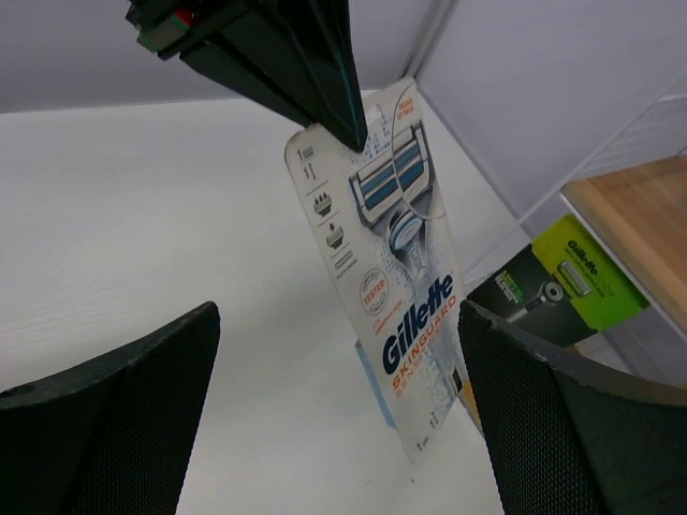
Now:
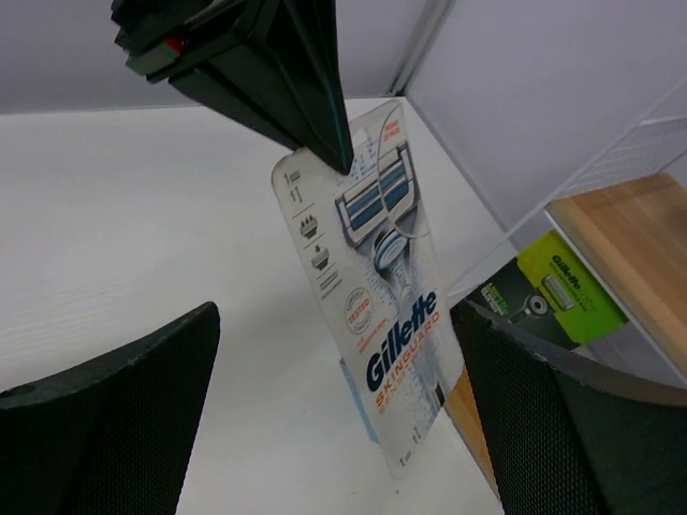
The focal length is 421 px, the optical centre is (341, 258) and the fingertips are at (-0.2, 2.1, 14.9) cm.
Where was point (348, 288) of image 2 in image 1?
[363, 269]
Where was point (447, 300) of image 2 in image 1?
[463, 286]
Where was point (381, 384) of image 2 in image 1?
[398, 367]
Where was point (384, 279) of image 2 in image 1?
[400, 260]
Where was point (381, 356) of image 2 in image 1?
[397, 339]
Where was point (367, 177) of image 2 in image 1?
[381, 156]
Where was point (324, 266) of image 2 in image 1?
[339, 245]
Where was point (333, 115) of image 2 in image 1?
[346, 90]
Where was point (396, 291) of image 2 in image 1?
[412, 273]
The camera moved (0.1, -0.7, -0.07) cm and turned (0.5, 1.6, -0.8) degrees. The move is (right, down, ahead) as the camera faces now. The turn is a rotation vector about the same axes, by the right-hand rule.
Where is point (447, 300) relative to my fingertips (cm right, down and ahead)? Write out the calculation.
Same point in image 1: (463, 286)
Lens distortion: small
Corrected for the turn = (463, 286) rotated by (-0.5, -1.6, 0.8) degrees = (450, 291)
Disparity in y = 291 - 300 = -9 px, too small to triangulate
Depth ≈ 28.5 cm
Right of the camera = (x - centre x) * depth / focal length = (447 - 341) * 28.5 / 421 = 7.2 cm
Down from the camera = (y - centre y) * depth / focal length = (300 - 258) * 28.5 / 421 = 2.8 cm
From the fingertips = (right, down, depth) - fingertips = (7.2, 2.8, 28.5) - (-0.2, 2.1, 14.9) = (7.4, 0.7, 13.6) cm
Between the fingers? no
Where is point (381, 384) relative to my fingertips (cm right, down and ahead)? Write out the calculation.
Same point in image 1: (398, 367)
Lens distortion: small
Corrected for the turn = (398, 367) rotated by (-0.5, -1.6, 0.8) degrees = (385, 371)
Disparity in y = 371 - 384 = -13 px
Pixels from centre = 371 - 258 = 113 px
Depth = (focal length * move down - pixels from centre * move ahead) / disparity = (421 * (-0.7) - 113 * (-0.07)) / (-13) = (-294.7 - (-7.91)) / (-13) = -286.79 / (-13) = 22.1 cm
Right of the camera = (x - centre x) * depth / focal length = (381 - 341) * 22.1 / 421 = 2.1 cm
Down from the camera = (y - centre y) * depth / focal length = (384 - 258) * 22.1 / 421 = 6.6 cm
From the fingertips = (right, down, depth) - fingertips = (2.1, 6.6, 22.1) - (-0.2, 2.1, 14.9) = (2.3, 4.5, 7.2) cm
Between the fingers? no
